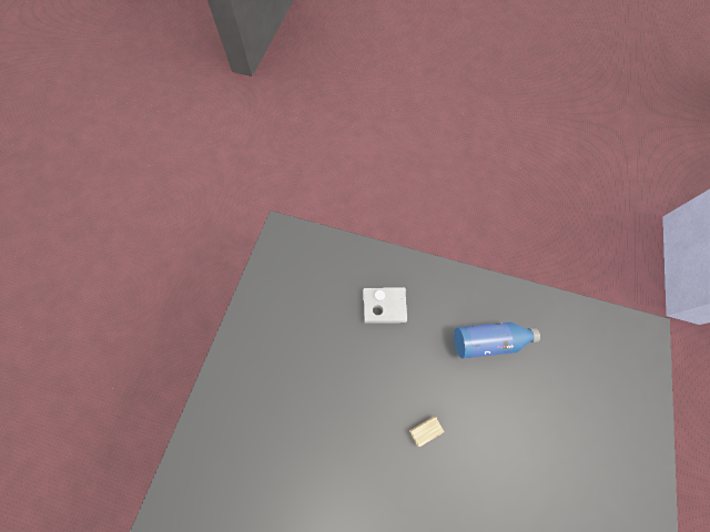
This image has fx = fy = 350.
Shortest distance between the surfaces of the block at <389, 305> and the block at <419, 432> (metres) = 0.196
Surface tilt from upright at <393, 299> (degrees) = 90
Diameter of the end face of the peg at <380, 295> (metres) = 0.022
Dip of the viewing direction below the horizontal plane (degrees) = 69
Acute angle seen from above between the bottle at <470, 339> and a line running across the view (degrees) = 6
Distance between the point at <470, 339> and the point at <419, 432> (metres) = 0.206
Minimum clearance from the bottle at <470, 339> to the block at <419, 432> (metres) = 0.127
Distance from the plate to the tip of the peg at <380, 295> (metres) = 0.011
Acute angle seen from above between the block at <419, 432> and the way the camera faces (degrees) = 59
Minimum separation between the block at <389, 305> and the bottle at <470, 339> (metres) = 0.103
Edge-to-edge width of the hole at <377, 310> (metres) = 0.023
